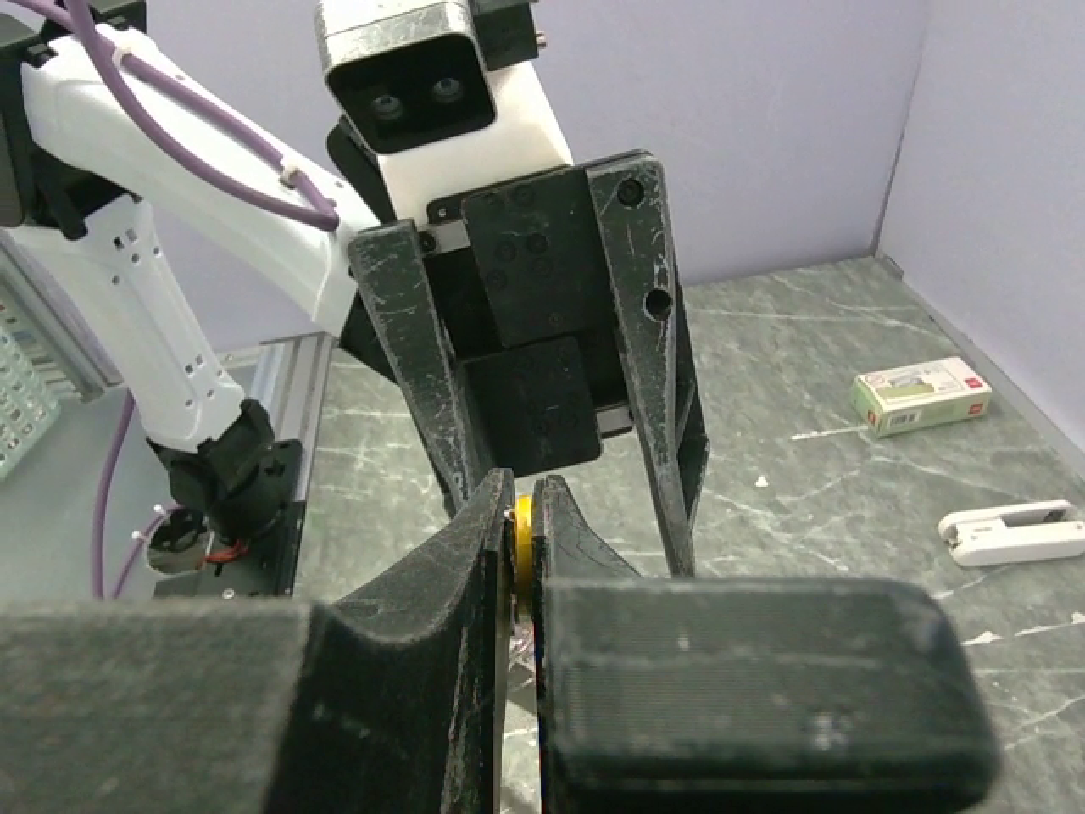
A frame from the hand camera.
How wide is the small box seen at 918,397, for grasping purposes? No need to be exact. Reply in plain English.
Measured across, the small box seen at 918,397 comes to 60 mm.

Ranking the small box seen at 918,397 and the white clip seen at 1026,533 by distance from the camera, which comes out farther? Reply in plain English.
Comparing the white clip seen at 1026,533 and the small box seen at 918,397, the more distant object is the small box.

